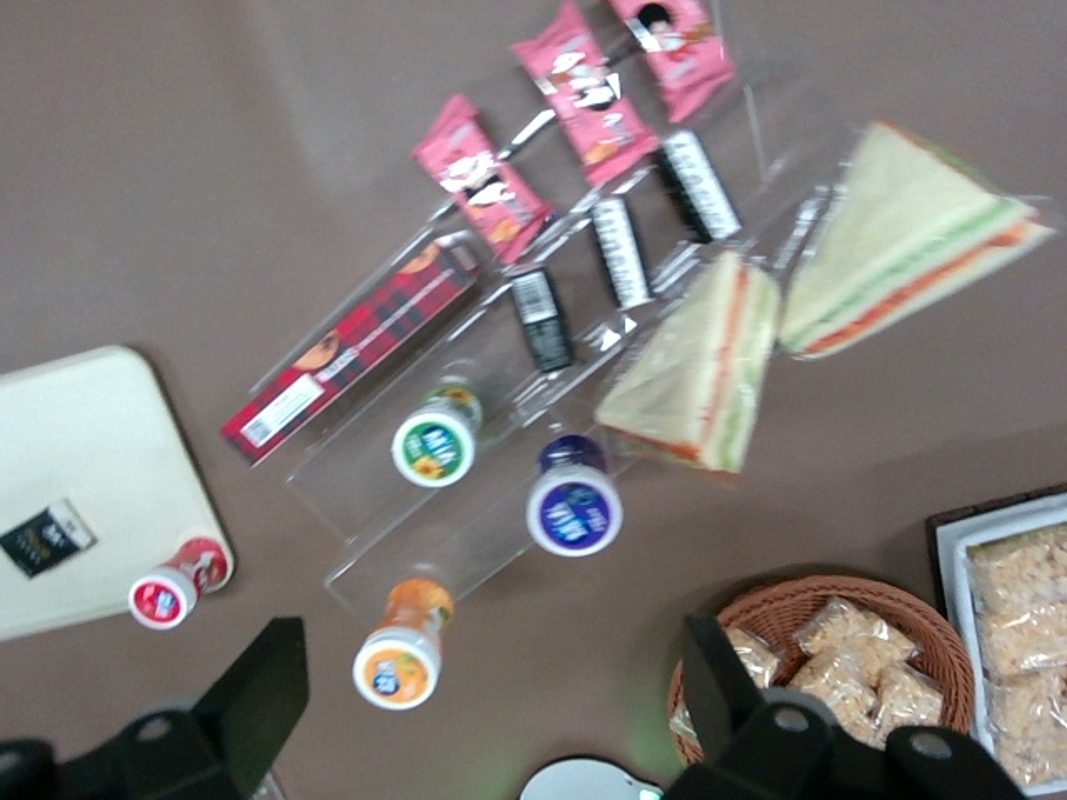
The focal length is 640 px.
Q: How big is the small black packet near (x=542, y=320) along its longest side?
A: 7.0 cm
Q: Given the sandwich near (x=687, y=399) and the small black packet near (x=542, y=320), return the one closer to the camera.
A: the sandwich
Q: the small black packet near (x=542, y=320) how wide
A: 2.9 cm
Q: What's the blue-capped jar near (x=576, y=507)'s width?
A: 5.2 cm
